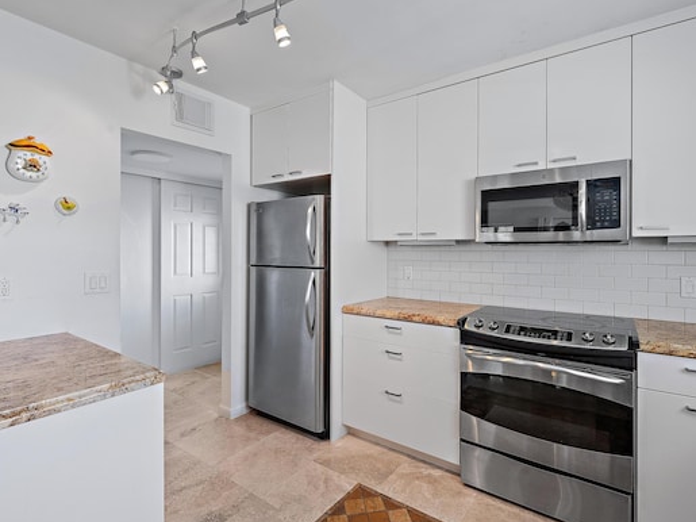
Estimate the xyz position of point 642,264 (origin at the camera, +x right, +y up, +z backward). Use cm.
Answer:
(167, -2, -214)

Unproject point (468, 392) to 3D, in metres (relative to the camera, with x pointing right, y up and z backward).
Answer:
(0.66, -0.72, -2.11)

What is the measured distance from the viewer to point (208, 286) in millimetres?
4469

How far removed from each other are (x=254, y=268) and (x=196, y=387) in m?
1.54

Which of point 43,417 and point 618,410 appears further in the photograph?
point 618,410

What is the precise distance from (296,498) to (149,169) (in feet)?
10.8

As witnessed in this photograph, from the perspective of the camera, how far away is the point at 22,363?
1506 mm

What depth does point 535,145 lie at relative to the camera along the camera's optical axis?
7.17 feet

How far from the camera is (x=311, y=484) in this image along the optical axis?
7.16ft

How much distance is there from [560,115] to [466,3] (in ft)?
2.71

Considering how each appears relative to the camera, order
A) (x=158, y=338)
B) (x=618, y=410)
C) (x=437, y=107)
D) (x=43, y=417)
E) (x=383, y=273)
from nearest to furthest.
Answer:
(x=43, y=417) < (x=618, y=410) < (x=437, y=107) < (x=383, y=273) < (x=158, y=338)

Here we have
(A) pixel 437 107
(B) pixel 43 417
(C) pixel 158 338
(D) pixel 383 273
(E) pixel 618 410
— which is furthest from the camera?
(C) pixel 158 338

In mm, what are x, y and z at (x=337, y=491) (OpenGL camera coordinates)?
(-56, -1250, -2122)

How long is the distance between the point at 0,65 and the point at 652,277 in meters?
3.52

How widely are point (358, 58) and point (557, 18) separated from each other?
1.06 meters

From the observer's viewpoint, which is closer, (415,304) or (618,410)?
(618,410)

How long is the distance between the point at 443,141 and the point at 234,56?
1.39m

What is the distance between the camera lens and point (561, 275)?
239cm

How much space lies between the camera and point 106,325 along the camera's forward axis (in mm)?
2232

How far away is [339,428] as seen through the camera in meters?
2.71

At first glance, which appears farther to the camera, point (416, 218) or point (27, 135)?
point (416, 218)

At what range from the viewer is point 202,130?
2.72 m

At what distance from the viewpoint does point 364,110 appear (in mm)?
2888
